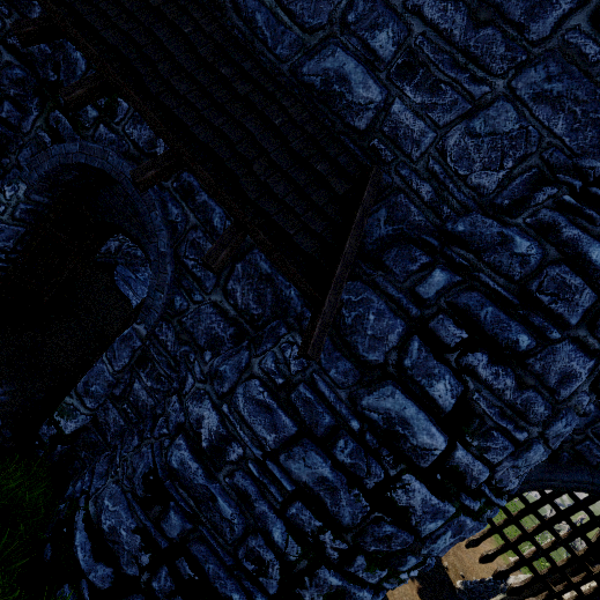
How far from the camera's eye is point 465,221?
13.3ft

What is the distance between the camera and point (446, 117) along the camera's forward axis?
13.6 feet

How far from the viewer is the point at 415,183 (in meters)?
4.23

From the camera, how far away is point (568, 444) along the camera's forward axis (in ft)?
22.3

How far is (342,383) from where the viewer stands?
12.7ft

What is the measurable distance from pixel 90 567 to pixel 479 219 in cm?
627

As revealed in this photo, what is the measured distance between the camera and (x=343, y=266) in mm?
3615

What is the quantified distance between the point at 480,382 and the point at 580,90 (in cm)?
294

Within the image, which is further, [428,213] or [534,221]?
[428,213]

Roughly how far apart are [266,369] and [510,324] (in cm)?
248

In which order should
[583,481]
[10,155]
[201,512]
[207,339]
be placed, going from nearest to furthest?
[201,512]
[207,339]
[10,155]
[583,481]

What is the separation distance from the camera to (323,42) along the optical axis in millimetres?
4450

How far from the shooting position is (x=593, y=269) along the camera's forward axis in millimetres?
3613

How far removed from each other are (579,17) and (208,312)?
16.1ft

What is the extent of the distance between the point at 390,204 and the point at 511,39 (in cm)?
188

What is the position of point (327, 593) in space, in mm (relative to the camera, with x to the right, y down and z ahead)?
(298, 3284, 3982)

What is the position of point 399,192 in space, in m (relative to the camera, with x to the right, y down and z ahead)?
(1.08, -1.18, 4.28)

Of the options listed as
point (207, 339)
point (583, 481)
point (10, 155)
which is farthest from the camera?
point (583, 481)

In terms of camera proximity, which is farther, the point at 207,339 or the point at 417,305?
the point at 207,339

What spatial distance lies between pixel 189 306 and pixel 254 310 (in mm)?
980

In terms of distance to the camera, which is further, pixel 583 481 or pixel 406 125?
pixel 583 481

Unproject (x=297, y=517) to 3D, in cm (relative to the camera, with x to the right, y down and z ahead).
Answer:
(-4, 232, 382)

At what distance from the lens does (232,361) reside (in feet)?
14.6
